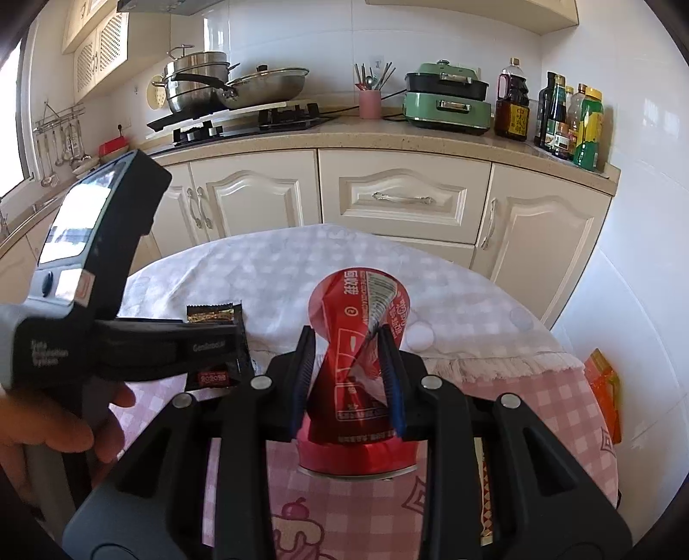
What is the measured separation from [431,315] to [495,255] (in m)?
0.536

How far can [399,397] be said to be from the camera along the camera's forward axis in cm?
7.4

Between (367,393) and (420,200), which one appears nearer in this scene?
(367,393)

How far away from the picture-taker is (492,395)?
0.148 metres

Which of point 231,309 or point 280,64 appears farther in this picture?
point 280,64

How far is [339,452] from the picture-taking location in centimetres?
7.7

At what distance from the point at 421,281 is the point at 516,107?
0.763 meters

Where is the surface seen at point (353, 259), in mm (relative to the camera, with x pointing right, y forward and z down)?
(8, 282, -7)

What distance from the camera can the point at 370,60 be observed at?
824 millimetres

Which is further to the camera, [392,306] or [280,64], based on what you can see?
[280,64]

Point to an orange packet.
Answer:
[605,388]

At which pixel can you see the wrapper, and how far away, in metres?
(215, 312), 0.211 metres

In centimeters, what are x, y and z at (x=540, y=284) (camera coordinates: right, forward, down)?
(58.8, 65.0, 5.8)

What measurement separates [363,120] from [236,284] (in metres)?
0.741

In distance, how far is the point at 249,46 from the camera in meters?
0.832

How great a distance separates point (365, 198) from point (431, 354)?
49.4 cm

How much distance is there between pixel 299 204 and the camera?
0.664 m

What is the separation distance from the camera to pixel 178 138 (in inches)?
32.27

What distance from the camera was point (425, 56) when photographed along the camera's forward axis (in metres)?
0.771

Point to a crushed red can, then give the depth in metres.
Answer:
[358,310], 0.112 metres
